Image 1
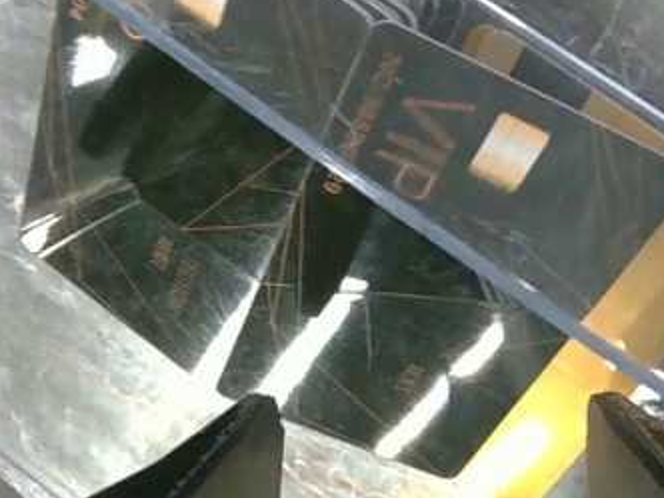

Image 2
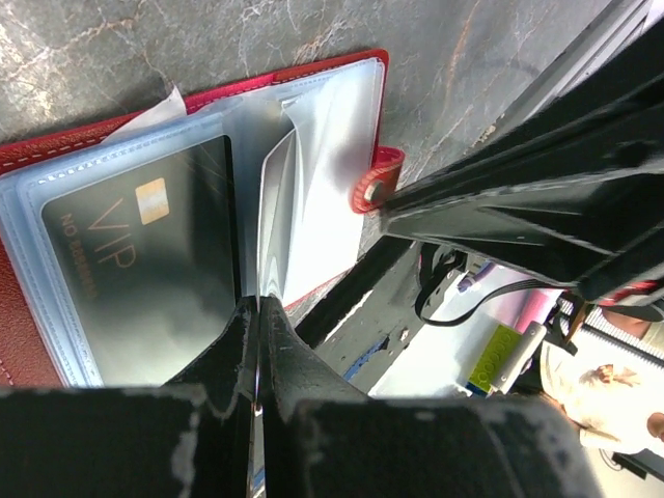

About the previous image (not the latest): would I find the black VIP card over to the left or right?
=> right
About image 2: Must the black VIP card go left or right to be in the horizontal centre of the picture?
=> right
